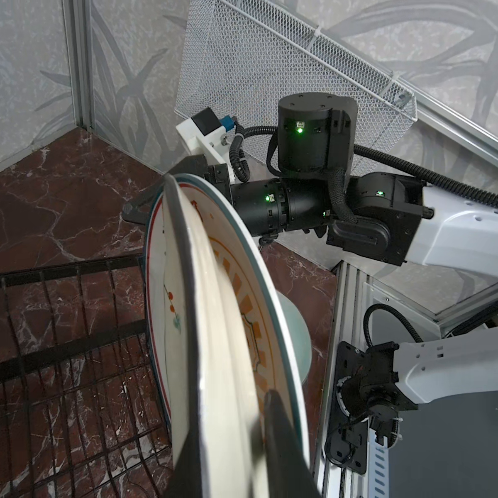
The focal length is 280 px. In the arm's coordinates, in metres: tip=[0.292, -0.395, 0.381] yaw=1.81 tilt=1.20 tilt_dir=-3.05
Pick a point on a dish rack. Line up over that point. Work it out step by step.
Dish rack: pixel (6, 396)
Spot straight below the gripper: (148, 475)
Error right in the image: about -0.190 m
Error up in the image: about 0.071 m
Image right, in the arm's axes = (cos(yaw), sin(yaw)) = (cos(1.81), sin(1.81)) = (-0.237, 0.972)
Image up, in the arm's axes = (-sin(yaw), cos(yaw)) = (-0.972, -0.237)
Move = error right * image right + error up * image up = -0.190 * (-0.237, 0.972) + 0.071 * (-0.972, -0.237) = (-0.024, -0.202) m
Target = tip + move = (0.292, -0.395) + (-0.024, -0.202) = (0.268, -0.597) m
Length of the move = sqrt((-0.024)^2 + (-0.202)^2) = 0.203 m
Already lined up (within 0.02 m)? 0.203 >= 0.02, so no
